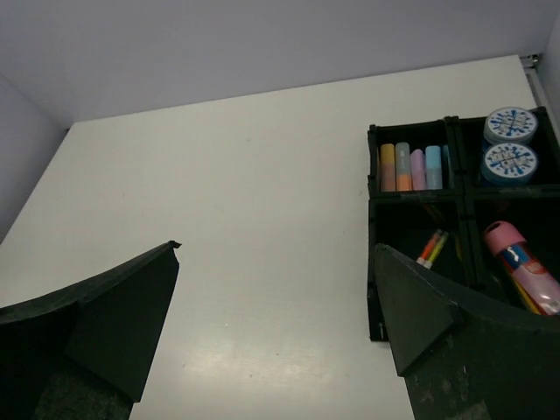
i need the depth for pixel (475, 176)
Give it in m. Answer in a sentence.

The range from the camera to pixel (475, 176) is 0.509 m.

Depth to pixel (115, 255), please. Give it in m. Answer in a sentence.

Along the camera's viewing axis, pixel (115, 255) is 0.656 m out.

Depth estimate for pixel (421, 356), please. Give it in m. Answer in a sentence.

From the look of it, pixel (421, 356) is 0.097 m from the camera.

